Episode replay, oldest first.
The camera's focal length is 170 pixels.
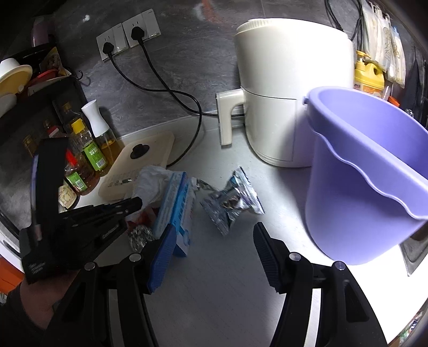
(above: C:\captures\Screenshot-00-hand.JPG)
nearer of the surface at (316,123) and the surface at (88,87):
surface at (316,123)
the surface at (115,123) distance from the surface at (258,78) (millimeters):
438
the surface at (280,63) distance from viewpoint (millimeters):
157
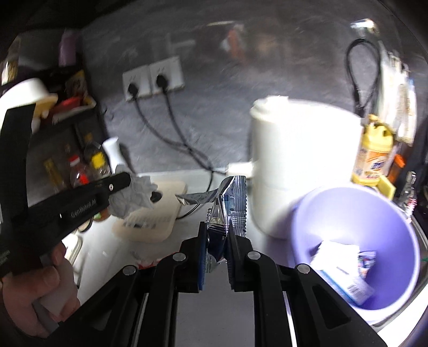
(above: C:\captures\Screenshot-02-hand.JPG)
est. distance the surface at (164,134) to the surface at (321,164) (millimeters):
402
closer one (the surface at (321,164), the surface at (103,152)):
surface at (321,164)
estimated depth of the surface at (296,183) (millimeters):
229
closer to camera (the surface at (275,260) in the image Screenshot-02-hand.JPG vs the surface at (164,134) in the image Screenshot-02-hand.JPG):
surface at (275,260) in the image Screenshot-02-hand.JPG
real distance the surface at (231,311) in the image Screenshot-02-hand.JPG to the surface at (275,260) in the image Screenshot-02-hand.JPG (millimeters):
133
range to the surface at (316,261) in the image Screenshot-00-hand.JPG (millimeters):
162
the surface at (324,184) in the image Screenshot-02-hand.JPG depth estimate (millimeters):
216
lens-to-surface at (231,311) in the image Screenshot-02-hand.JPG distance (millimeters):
207
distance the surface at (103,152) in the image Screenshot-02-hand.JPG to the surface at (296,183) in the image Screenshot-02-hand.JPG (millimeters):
495
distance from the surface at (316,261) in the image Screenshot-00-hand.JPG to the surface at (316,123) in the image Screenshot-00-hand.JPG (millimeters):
167
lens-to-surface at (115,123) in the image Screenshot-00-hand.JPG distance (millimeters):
423
